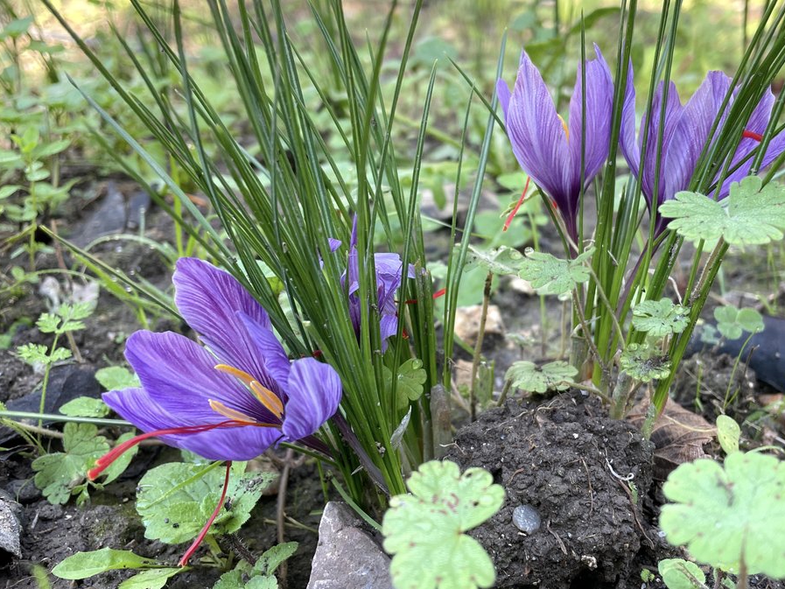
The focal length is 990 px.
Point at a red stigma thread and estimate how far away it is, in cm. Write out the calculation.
Position in the image: (147, 435)
Opposite edges: (87, 473), (246, 424)
Size in pixels = sqrt((246 - 87)^2 + (473 - 424)^2) = 166 px
Actual size ≈ 2.8 cm
Distance = focal length * actual size / size in pixels = 990 * 2.8 / 166 = 16.7 cm
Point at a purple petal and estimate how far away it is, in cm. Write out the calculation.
Position in the image: (199, 441)
Opposite edges: (104, 401), (264, 450)
Size in pixels = sqrt((264 - 104)^2 + (450 - 401)^2) = 167 px
Actual size ≈ 2.9 cm
Distance = focal length * actual size / size in pixels = 990 * 2.9 / 167 = 17.2 cm
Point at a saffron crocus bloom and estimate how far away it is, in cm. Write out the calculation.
Position in the image: (220, 378)
Opposite edges: (126, 357), (339, 399)
Size in pixels = sqrt((339 - 126)^2 + (399 - 357)^2) = 217 px
Actual size ≈ 4.0 cm
Distance = focal length * actual size / size in pixels = 990 * 4.0 / 217 = 18.2 cm
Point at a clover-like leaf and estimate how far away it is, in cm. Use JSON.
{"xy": [751, 515], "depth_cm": 15.7}
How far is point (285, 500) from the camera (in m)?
0.23
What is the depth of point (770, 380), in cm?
27.0
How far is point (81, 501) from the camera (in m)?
0.23
